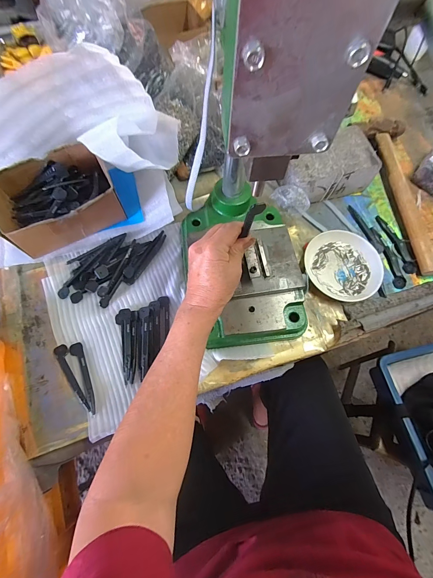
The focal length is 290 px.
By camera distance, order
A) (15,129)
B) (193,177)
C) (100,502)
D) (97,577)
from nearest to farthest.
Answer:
(97,577), (100,502), (193,177), (15,129)

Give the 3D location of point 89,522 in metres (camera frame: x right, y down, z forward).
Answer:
(-0.097, 0.178, 0.220)

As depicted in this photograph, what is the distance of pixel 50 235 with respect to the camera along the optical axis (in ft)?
1.37

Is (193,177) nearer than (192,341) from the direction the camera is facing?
No

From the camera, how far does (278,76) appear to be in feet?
0.53

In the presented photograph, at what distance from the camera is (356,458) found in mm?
428

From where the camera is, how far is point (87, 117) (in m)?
0.42

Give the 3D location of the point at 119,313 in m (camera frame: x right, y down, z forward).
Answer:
(-0.139, 0.035, 0.410)

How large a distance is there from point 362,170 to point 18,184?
53.7cm

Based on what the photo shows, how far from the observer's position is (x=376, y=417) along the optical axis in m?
0.61

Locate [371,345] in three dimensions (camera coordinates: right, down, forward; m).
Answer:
(0.518, 0.189, 0.958)

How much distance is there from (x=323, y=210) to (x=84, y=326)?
1.412 ft

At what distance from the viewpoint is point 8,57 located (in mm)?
456

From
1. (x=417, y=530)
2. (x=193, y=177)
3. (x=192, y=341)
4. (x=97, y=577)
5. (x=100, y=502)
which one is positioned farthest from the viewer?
(x=417, y=530)

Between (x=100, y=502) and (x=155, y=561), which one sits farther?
(x=100, y=502)

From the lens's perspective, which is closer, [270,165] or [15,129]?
[270,165]

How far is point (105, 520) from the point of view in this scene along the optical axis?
21.9 centimetres

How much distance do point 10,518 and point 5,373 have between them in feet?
0.55

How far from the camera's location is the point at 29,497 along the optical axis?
1.083ft

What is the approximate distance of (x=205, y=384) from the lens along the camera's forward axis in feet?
1.23

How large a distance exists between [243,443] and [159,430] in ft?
2.17

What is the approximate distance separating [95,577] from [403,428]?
1.777 ft

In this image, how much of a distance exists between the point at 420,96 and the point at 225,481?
85.3cm
